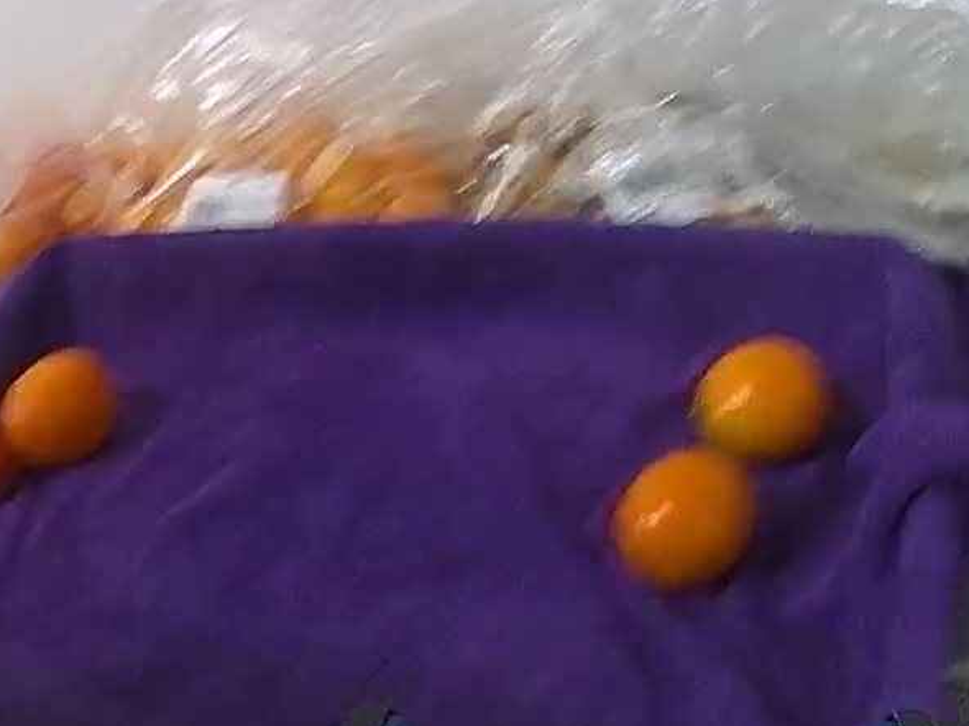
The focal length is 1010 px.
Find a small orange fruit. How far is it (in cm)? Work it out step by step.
Position in the image: (684, 514)
Endpoints: (633, 572), (740, 465)
Apparent size = √((740 − 633)² + (572 − 465)²) = 151 px
Actual size ≈ 3.5 cm
Distance = focal length × actual size ÷ apparent size = 1010 × 3.5 ÷ 151 = 23.4 cm
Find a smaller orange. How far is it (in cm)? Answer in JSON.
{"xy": [55, 411], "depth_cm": 28.6}
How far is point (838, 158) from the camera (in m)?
0.35
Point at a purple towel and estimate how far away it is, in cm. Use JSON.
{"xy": [373, 447], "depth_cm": 29.3}
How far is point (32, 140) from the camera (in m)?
0.41
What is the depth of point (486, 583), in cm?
24.9
